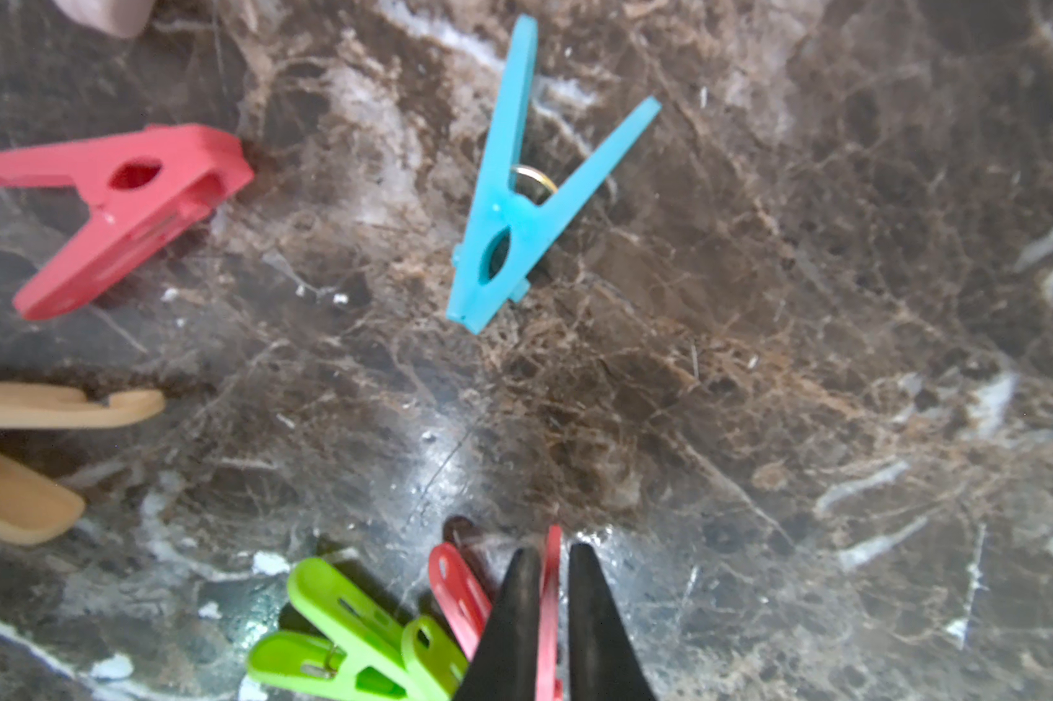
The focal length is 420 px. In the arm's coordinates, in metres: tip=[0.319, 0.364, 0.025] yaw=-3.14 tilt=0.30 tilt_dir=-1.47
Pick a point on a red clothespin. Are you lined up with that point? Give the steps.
Red clothespin: at (461, 591)
Where the gripper would land: (554, 550)
Error right in the image ≈ -0.023 m
Error up in the image ≈ -0.009 m
Image right, in the arm's axes = (cos(yaw), sin(yaw)) = (cos(-3.14), sin(-3.14)) = (-1.000, -0.002)
Image up, in the arm's axes = (-sin(yaw), cos(yaw)) = (0.002, -1.000)
Move = error right × image right + error up × image up = -0.023 × (-1.000, -0.002) + (-0.009) × (0.002, -1.000) = (0.023, 0.009) m
New position = tip + move = (0.319, 0.364) + (0.023, 0.009) = (0.342, 0.373) m
Distance to move = √(0.023² + 0.009²) = 0.025 m
Lined up (within 0.02 m)? 0.025 ≥ 0.02, so no
